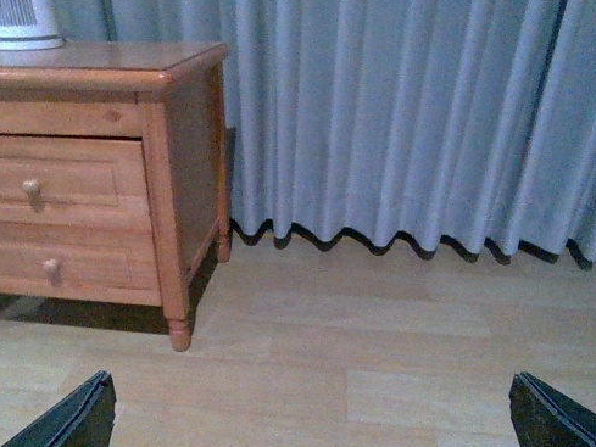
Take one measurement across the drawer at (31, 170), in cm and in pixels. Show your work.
Physical size ≈ 14.0 cm
Endpoints: (30, 221), (33, 137)
Size in pixels = √((33 − 30)² + (221 − 137)²) = 84 px
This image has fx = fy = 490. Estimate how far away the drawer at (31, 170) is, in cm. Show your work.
Distance = focal length × physical size ÷ size in pixels = 490 × 14.0 ÷ 84 = 81.7 cm
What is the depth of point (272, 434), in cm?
77.6
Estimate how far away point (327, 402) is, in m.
0.839
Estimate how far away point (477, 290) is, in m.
1.148
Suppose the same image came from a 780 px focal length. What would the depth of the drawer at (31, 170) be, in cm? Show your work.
Distance = focal length × physical size ÷ size in pixels = 780 × 14.0 ÷ 84 = 130.0 cm
